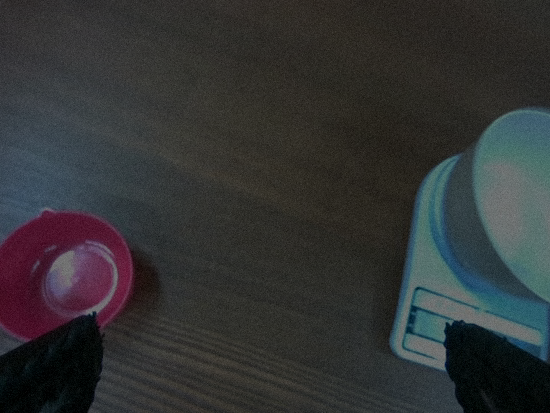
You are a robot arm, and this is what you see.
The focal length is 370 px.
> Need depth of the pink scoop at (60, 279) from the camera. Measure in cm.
27.7
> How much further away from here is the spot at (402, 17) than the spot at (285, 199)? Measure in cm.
10.4
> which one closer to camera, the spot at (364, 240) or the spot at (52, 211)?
spot at (52, 211)
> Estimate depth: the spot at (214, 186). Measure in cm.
33.0
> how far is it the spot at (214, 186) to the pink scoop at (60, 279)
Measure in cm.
13.9
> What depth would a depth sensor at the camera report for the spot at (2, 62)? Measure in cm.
32.0
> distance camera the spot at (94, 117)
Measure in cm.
32.4
